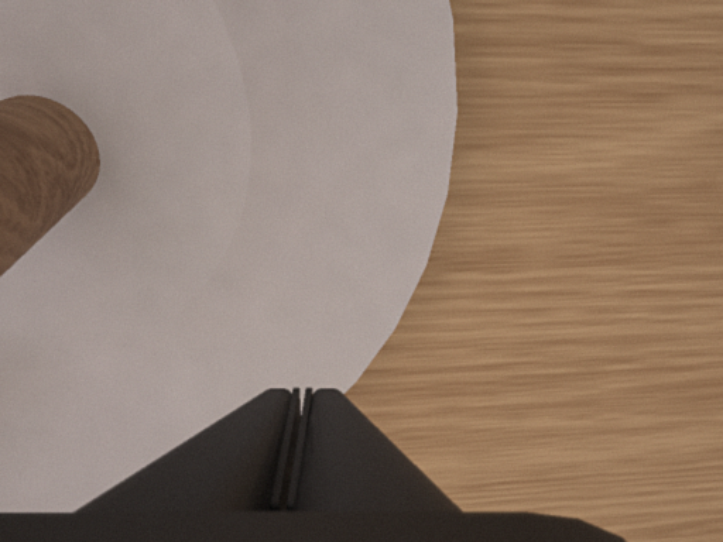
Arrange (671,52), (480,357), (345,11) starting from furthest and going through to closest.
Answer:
(480,357)
(671,52)
(345,11)

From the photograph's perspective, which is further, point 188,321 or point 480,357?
point 480,357

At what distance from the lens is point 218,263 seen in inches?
6.78

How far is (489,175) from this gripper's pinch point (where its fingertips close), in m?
0.104

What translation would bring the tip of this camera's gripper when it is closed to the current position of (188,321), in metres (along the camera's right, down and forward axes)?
(-0.043, -0.009, 0.076)

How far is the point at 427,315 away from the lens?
0.193 metres

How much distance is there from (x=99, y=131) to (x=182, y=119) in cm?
2.2

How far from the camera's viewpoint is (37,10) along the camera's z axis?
140 millimetres

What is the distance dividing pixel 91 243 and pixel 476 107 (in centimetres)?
11.7

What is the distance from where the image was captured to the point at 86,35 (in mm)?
143

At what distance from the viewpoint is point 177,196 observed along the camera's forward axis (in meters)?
0.162

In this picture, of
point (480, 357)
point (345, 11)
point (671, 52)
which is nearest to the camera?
point (345, 11)

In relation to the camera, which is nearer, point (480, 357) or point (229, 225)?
point (229, 225)

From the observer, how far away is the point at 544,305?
19.8 centimetres

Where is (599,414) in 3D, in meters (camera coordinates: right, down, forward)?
(0.091, 0.055, 0.221)

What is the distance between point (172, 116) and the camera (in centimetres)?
15.3

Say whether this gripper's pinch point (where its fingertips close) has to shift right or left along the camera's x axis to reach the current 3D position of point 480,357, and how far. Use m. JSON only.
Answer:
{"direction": "right", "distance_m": 0.052}

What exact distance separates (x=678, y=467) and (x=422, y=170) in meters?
0.178

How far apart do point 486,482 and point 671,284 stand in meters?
0.102

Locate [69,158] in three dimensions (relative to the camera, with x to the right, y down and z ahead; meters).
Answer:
(-0.068, -0.026, 0.135)

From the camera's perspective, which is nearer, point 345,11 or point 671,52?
point 345,11

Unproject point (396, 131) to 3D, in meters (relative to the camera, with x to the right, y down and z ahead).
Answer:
(0.009, -0.037, 0.153)

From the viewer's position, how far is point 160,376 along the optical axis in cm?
18.1

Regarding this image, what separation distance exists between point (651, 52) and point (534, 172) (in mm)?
46

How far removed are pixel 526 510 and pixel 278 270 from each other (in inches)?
5.96

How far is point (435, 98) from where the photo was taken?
0.489 feet
